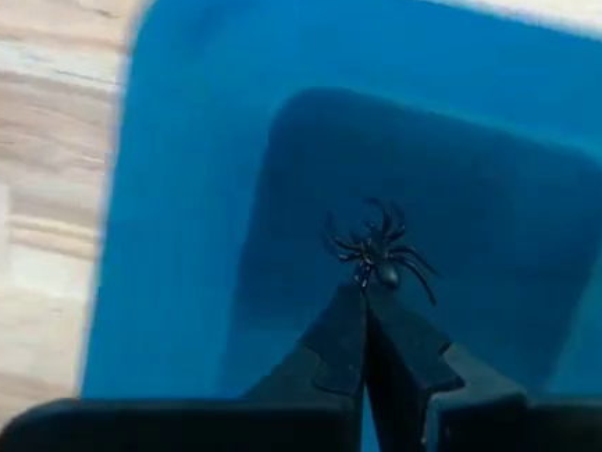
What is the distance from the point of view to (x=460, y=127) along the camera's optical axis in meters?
0.13

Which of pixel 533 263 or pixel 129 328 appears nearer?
pixel 533 263

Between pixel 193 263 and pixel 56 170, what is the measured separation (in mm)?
60

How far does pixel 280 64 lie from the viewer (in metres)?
0.14

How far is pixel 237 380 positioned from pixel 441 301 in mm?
75

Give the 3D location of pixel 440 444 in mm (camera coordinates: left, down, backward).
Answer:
(-17, 26, -53)

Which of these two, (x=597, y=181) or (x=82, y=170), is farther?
(x=82, y=170)

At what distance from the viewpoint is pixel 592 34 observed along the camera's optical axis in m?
0.12

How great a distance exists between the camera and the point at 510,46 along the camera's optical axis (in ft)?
0.41

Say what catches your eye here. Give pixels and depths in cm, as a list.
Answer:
- black spider trinket (378, 255): 14.2 cm

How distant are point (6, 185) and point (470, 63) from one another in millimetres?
164

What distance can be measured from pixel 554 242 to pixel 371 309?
7.6 cm

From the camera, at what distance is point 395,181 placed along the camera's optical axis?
0.14 m

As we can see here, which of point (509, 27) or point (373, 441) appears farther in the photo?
point (373, 441)

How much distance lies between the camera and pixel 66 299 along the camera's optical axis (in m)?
0.17

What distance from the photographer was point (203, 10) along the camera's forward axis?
0.14m

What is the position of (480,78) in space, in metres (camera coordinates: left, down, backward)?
(-0.052, -0.043, -0.128)

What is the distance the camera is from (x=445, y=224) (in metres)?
0.14
